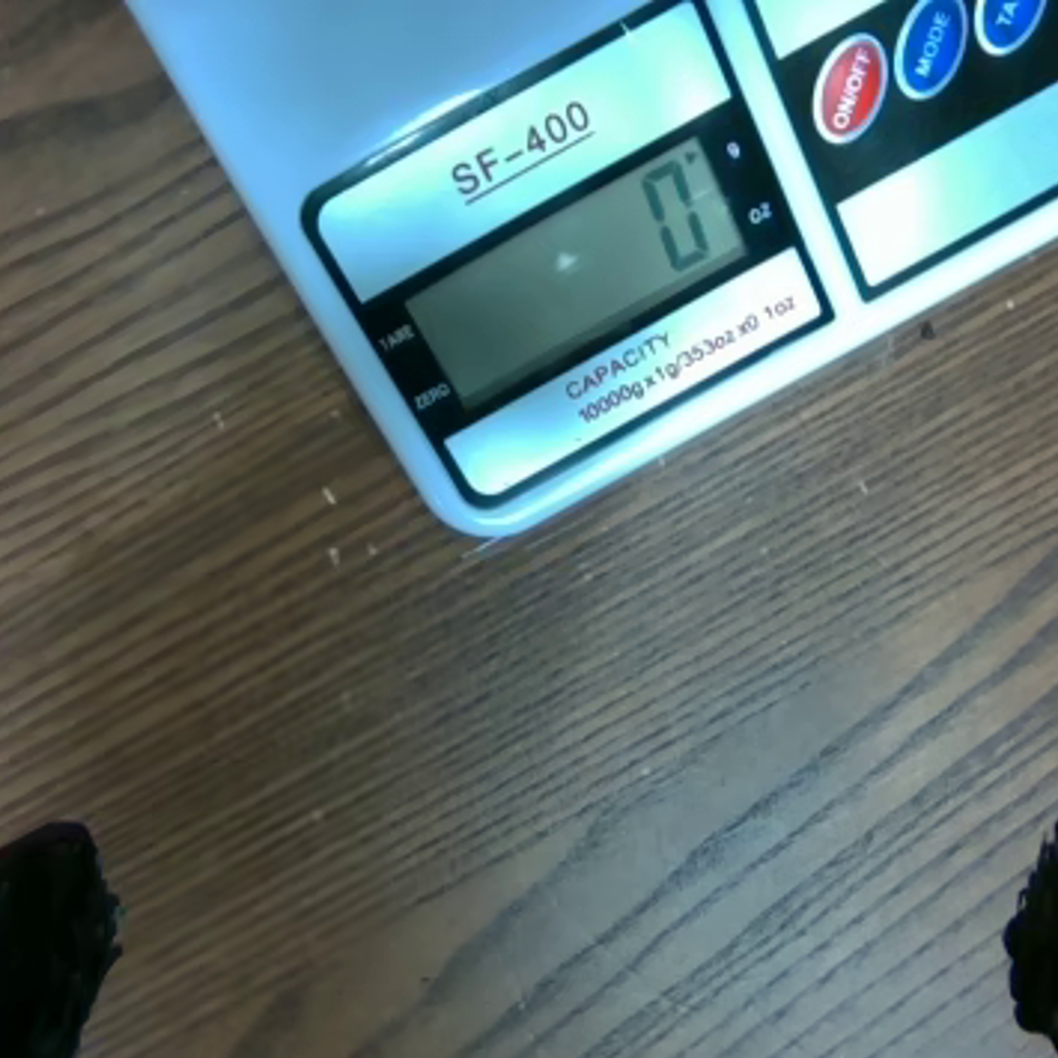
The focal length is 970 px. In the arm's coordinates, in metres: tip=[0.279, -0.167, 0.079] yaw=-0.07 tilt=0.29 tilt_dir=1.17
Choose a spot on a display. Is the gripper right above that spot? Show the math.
Display: pixel (624, 248)
Spot straight below the gripper: (534, 632)
Offset right in the picture ≈ 0.012 m
Offset up in the picture ≈ 0.068 m
Picture right, in the arm's axes = (cos(yaw), sin(yaw)) = (cos(-0.07), sin(-0.07)) = (0.998, -0.070)
Picture up, in the arm's axes = (-sin(yaw), cos(yaw)) = (0.070, 0.998)
Move = offset right × picture right + offset up × picture up = 0.012 × (0.998, -0.070) + 0.068 × (0.070, 0.998) = (0.017, 0.067) m
New position = tip + move = (0.279, -0.167) + (0.017, 0.067) = (0.296, -0.100) m
Length of the move = √(0.017² + 0.067²) = 0.069 m
Lined up (within 0.02 m)? 0.069 ≥ 0.02, so no
